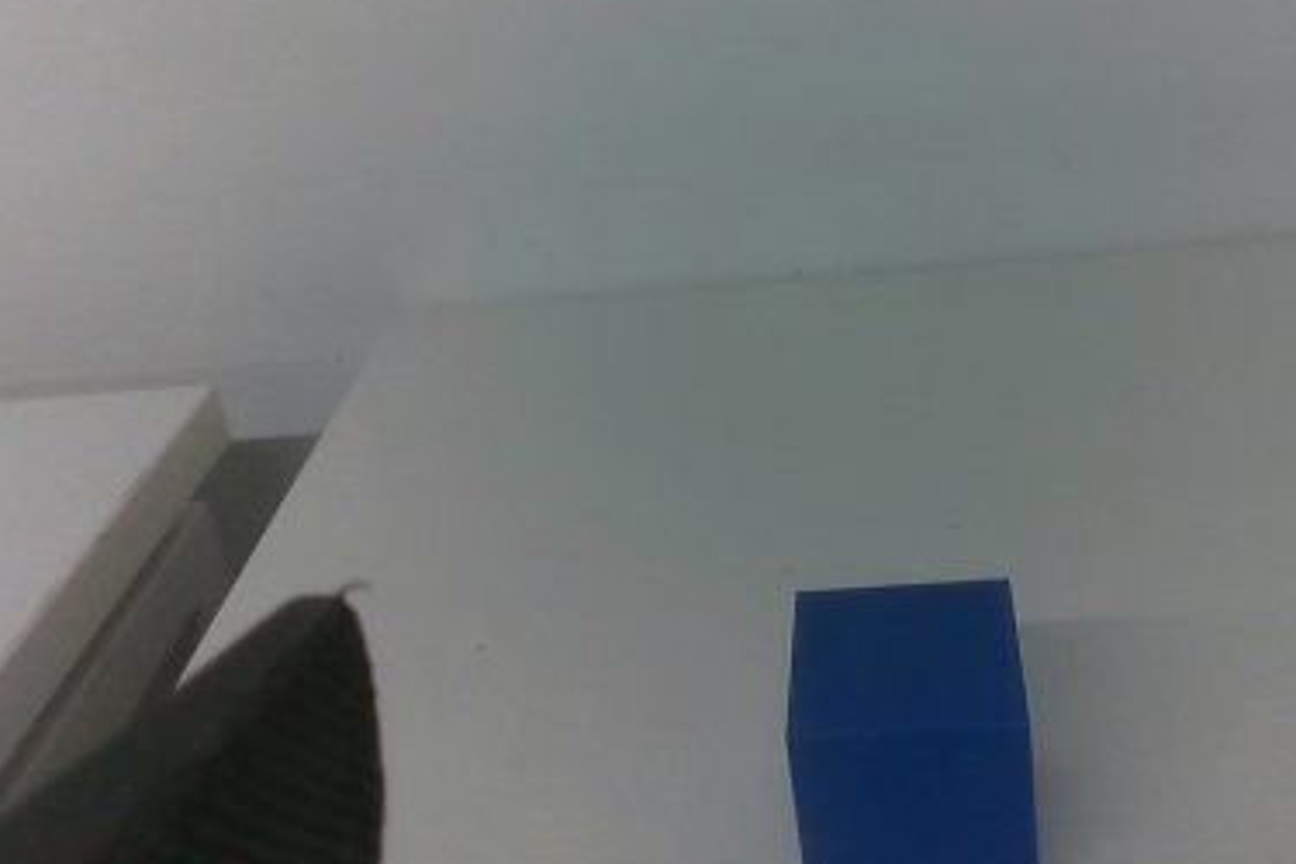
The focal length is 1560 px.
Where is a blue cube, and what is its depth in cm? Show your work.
Position in the image: (910, 737)
Edge pixels: (791, 758), (1032, 742)
Span in the image = √((1032 − 791)² + (758 − 742)²) = 242 px
Real span ≈ 4.8 cm
Distance from the camera = focal length × real span / span in the image = 1560 × 4.8 / 242 = 30.9 cm
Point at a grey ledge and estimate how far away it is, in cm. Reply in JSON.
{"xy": [77, 606], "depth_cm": 48.4}
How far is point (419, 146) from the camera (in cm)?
61.3
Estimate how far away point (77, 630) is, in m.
0.480
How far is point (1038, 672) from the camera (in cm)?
40.5
